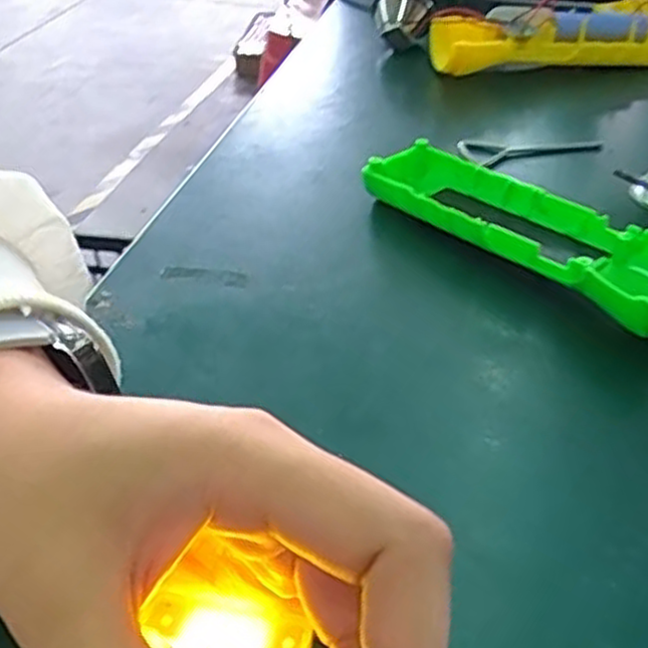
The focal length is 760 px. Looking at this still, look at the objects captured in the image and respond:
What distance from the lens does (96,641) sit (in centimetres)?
13.0

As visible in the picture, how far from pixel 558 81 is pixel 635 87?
0.051 metres

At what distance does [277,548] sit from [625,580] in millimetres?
114

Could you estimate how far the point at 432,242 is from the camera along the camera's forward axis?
1.126 ft

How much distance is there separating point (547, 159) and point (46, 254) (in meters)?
0.276

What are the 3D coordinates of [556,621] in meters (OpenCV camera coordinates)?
(0.061, 0.078, 0.194)

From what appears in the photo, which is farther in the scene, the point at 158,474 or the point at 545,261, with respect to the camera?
the point at 545,261

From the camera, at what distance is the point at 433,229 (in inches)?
13.45

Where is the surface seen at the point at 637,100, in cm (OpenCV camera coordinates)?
(18.9, -13.4, 45.3)

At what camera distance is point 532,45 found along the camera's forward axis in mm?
482

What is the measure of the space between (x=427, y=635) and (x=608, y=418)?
158 millimetres

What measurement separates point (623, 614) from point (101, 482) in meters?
0.140

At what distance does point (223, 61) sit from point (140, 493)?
2.690 m

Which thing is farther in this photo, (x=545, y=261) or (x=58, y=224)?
(x=545, y=261)

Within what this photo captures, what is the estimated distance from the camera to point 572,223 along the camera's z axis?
0.323 meters

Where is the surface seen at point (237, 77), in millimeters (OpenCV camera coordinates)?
(-275, -791, 2477)

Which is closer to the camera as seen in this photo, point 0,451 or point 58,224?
point 0,451

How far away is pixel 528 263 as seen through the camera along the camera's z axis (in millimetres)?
302

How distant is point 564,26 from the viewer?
487 millimetres

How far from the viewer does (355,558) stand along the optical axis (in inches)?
5.12

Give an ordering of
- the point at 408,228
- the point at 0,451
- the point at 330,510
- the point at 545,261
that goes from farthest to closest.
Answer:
the point at 408,228
the point at 545,261
the point at 0,451
the point at 330,510

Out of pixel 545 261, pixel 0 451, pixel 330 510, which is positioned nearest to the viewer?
pixel 330 510

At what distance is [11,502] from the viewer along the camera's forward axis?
0.147 meters
